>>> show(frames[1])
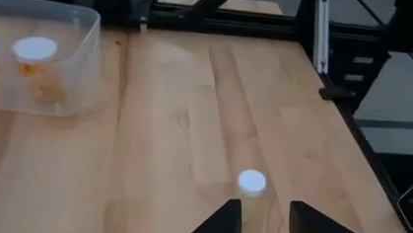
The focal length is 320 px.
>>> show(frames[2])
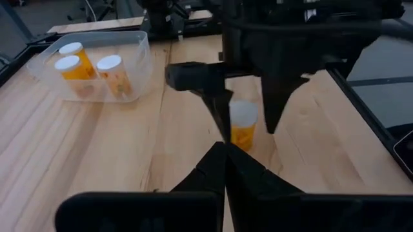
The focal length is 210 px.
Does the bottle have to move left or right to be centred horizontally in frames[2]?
right
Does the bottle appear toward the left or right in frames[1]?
left
